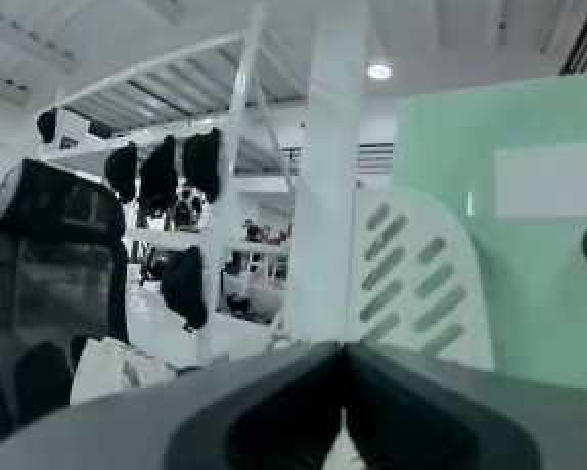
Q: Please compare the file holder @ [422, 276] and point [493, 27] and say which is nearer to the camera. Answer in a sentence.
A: Of the file holder @ [422, 276] and point [493, 27], the camera is closer to the file holder @ [422, 276].
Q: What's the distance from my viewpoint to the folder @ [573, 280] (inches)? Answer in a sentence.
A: By my estimate, the folder @ [573, 280] is 6.0 in from the camera.
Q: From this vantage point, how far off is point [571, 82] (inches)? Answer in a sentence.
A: The camera sees point [571, 82] at a depth of 6.5 in.
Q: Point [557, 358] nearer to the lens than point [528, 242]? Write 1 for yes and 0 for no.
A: 1
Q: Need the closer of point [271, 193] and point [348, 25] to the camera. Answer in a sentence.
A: Of point [271, 193] and point [348, 25], the camera is closer to point [348, 25].
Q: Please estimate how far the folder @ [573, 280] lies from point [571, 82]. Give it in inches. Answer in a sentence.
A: The folder @ [573, 280] and point [571, 82] are 6.1 in apart.
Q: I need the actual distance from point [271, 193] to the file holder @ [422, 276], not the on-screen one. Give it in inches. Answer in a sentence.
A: Going straight from point [271, 193] to the file holder @ [422, 276] covers 296.5 in.
